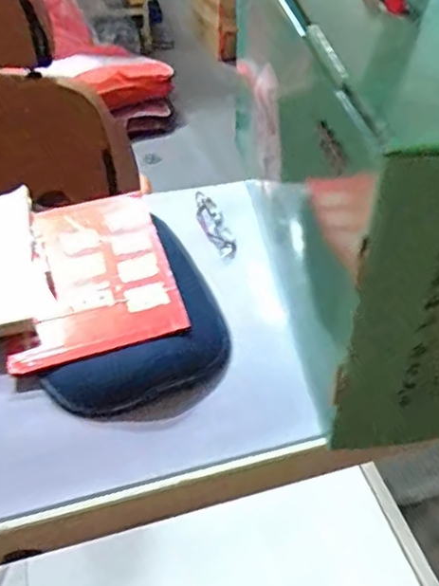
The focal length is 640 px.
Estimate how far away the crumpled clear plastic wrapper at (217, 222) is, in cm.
89.0
